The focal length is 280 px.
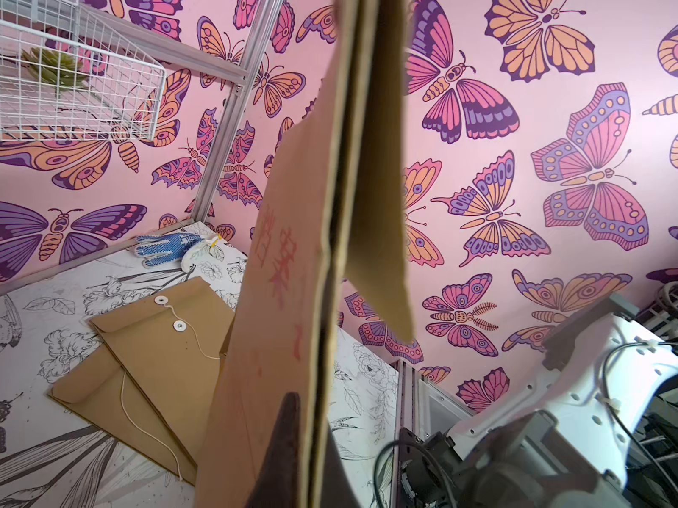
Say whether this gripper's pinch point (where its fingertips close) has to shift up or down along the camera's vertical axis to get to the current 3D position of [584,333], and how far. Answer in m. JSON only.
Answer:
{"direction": "down", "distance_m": 0.035}

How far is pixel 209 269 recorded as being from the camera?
27.22 inches

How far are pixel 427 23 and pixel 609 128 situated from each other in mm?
384

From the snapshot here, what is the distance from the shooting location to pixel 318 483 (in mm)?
60

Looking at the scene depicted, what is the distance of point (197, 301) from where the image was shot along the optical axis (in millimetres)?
591

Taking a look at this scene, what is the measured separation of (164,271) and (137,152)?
243 millimetres

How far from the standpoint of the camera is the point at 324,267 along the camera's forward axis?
0.075 m

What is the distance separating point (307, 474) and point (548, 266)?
2.540 feet

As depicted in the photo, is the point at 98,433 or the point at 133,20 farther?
the point at 133,20

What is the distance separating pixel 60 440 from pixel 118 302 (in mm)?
227

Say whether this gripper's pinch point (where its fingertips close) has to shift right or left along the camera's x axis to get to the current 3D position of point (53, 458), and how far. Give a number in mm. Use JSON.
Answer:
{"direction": "left", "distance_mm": 332}

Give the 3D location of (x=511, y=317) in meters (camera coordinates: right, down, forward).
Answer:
(0.405, 0.141, 0.744)

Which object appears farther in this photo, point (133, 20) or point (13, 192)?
point (133, 20)

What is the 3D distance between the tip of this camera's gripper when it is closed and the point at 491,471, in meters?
0.205

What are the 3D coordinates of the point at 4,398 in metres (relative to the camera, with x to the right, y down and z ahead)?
(-0.425, 0.173, 0.313)

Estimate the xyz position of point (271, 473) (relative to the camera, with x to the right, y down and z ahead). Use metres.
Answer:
(-0.015, 0.045, 0.061)

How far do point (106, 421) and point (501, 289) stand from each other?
0.799 metres

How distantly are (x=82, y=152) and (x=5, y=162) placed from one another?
10.6 centimetres

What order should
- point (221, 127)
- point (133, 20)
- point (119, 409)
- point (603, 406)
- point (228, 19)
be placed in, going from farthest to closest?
point (221, 127), point (228, 19), point (133, 20), point (119, 409), point (603, 406)

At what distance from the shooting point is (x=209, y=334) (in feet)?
1.805

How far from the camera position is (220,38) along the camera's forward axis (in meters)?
0.575

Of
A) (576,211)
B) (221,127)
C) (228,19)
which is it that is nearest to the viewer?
(228,19)

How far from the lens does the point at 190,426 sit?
0.413 m

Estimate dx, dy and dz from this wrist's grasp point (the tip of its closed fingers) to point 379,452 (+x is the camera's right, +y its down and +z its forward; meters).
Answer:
(0.085, 0.313, 0.479)

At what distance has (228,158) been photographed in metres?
0.782

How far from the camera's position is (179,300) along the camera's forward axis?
1.842ft
